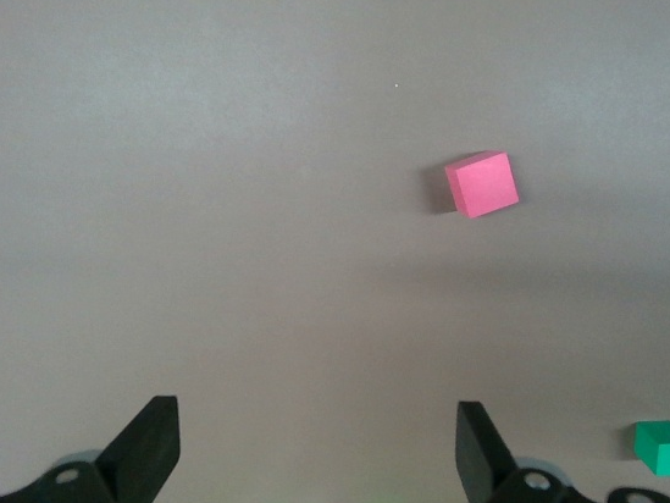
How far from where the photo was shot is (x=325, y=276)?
617 mm

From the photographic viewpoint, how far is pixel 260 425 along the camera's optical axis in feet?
2.206

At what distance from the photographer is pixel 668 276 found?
0.604 m

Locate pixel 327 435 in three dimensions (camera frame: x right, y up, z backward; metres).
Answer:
(-0.010, -0.261, -0.673)

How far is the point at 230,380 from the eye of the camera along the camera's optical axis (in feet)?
2.156

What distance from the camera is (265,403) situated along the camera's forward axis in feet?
2.178

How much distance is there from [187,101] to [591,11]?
485 millimetres

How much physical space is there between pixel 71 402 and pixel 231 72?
504 millimetres

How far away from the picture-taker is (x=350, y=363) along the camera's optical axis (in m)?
0.646

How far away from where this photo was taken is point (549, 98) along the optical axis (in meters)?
0.556

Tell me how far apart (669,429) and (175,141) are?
2.506ft

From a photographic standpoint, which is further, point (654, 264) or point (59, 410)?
point (59, 410)

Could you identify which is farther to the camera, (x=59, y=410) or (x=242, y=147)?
(x=59, y=410)

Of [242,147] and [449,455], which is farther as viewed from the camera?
[449,455]

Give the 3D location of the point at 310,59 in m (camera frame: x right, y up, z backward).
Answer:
(-0.029, 0.226, -0.555)

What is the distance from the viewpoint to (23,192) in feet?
1.979

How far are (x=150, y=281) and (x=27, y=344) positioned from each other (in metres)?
0.201

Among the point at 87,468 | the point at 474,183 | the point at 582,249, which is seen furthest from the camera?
the point at 582,249

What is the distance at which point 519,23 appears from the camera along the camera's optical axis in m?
0.538

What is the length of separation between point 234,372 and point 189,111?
0.347 meters

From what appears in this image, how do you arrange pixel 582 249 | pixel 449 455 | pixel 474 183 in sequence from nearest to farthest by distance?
pixel 474 183 → pixel 582 249 → pixel 449 455

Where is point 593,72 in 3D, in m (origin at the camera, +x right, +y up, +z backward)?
(0.308, 0.213, -0.548)
